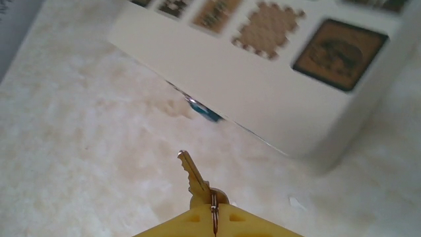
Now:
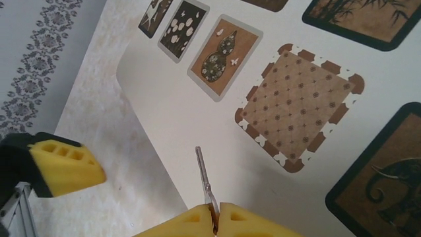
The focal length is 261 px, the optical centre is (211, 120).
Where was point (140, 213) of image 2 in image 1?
[114, 160]
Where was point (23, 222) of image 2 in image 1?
out of view
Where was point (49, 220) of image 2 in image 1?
out of view
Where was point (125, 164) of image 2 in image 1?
[92, 127]
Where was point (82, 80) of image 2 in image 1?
[22, 64]
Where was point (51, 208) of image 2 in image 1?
out of view
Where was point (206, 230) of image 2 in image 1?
on the gripper
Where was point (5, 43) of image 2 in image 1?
out of view
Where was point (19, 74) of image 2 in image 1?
out of view
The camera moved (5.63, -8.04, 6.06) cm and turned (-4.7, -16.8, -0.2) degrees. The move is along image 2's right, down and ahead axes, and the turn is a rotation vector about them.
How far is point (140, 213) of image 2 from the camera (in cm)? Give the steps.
Match in image 1: (114, 160)
Lens distortion: small
With the camera's turn undone = (114, 160) rotated by (4.7, 16.8, 0.2) degrees = (195, 136)
Disparity in y = 136 - 213 = -77 px
Pixels from centre = 136 - 120 = 16 px
Depth = (focal length · move down - pixels from centre · move ahead) / disparity = (261 · (-8.04) - 16 · 6.06) / (-77) = (-2098.44 - 96.96) / (-77) = -2195.4 / (-77) = 28.5 cm
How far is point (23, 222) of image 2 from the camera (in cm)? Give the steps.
Match in image 1: out of view, so can't triangulate
Depth ≈ 57.8 cm
